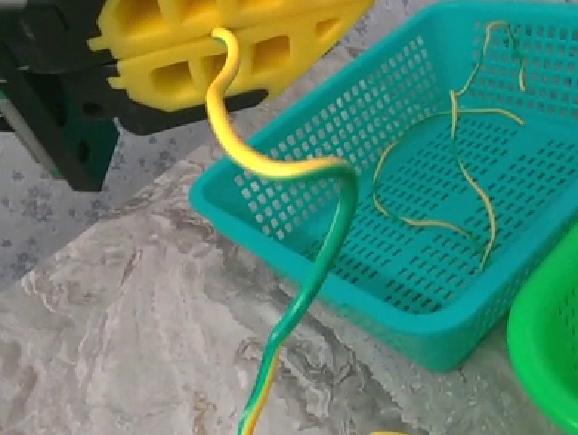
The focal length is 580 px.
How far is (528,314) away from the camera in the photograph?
311mm

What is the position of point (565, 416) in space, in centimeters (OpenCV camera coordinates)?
(12.4, 9.0, 26.7)

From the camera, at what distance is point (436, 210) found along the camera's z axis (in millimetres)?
526

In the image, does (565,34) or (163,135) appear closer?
(565,34)

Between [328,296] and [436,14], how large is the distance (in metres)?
0.373

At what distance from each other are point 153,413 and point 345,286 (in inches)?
8.13

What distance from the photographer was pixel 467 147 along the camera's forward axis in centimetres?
58.4

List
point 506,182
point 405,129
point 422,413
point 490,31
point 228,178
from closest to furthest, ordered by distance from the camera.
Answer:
point 422,413 → point 228,178 → point 506,182 → point 490,31 → point 405,129

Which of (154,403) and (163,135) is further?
(163,135)

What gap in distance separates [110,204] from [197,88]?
0.661m

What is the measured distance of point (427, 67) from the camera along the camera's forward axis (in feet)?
2.010

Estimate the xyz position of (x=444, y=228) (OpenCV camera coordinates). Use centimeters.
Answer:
(13.1, 1.0, 50.8)

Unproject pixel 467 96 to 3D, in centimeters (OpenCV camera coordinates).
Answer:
(18.4, -12.5, 62.5)

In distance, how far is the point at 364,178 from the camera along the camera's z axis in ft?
1.917

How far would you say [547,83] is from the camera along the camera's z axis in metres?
0.556

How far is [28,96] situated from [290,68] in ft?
0.207

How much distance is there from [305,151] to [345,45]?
39.0cm

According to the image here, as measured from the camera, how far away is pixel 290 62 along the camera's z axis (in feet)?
0.465

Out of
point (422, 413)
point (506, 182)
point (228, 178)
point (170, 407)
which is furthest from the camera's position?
point (506, 182)

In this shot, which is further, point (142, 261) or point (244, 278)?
point (142, 261)

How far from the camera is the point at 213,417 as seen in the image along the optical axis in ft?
1.405

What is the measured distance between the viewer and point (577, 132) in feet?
1.812

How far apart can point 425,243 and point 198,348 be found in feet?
0.694
